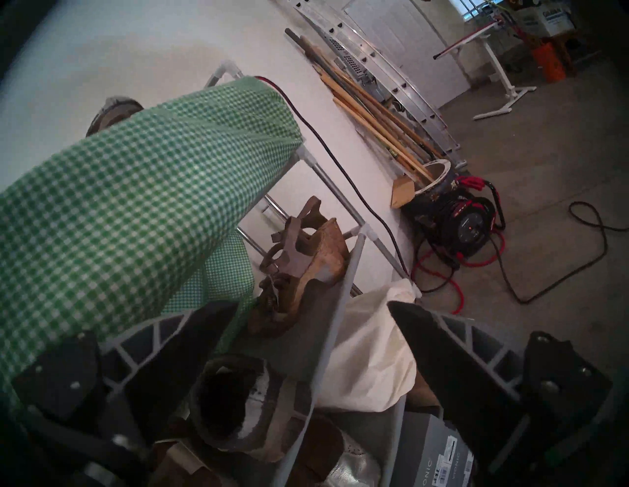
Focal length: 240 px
**distance camera the aluminium ladder at pixel (381, 64)**
1.50 m

**Is pixel (316, 22) less than 3 m away from where the picture was taken? Yes or no?**
Yes

**What is the distance between the camera and pixel (403, 292)?**
0.39 m

**Distance to pixel (523, 122) exceeds distance to pixel (295, 96) by how much?**
0.48 m

